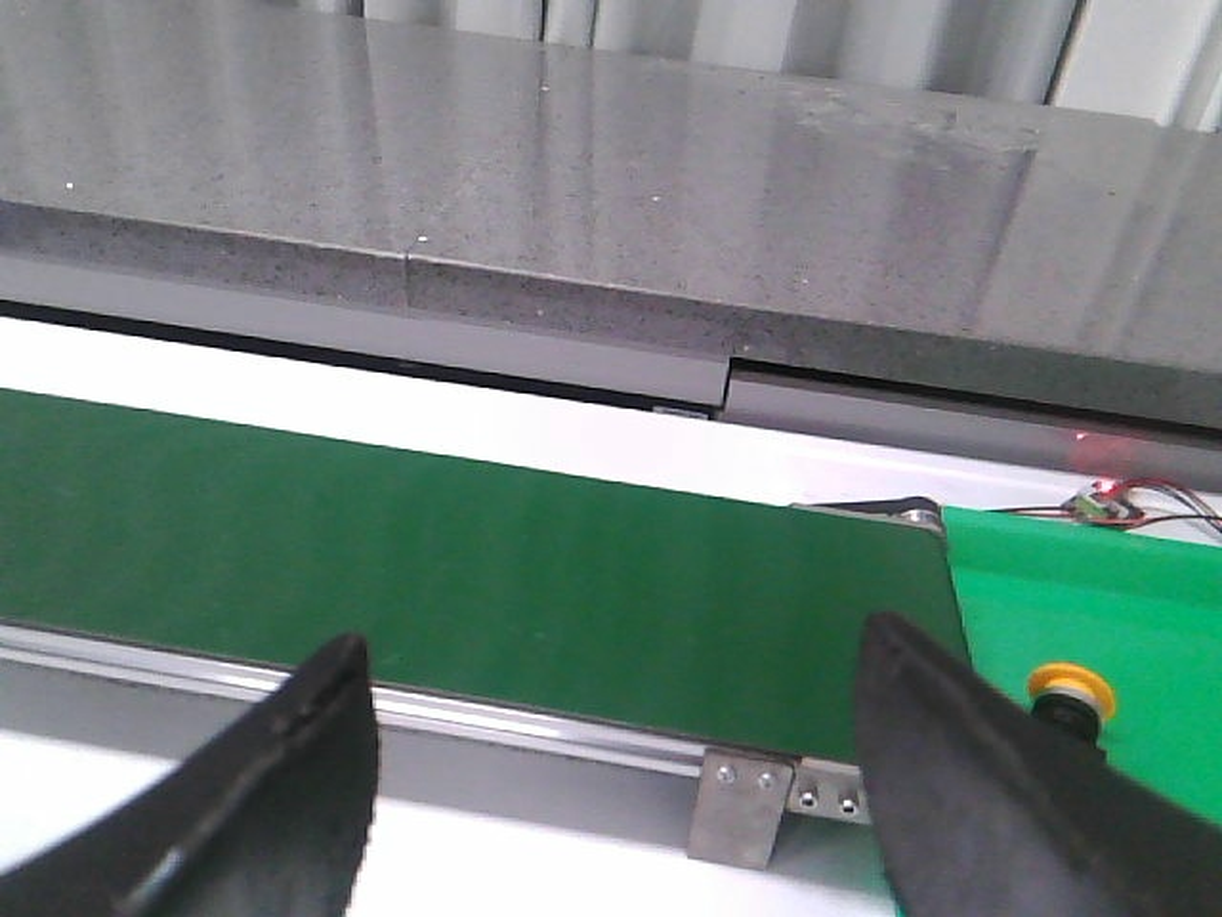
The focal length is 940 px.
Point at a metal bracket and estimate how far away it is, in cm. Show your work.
Pixel: (745, 788)
Edge pixels: (697, 801), (782, 816)
Span in the image = sqrt((782 - 697)**2 + (816 - 801)**2) = 86 px
True span ~ 3.3 cm
Distance = focal length * true span / span in the image = 940 * 3.3 / 86 = 36.1 cm
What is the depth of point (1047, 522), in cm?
54.3
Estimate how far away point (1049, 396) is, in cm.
59.9
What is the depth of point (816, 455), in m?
0.63
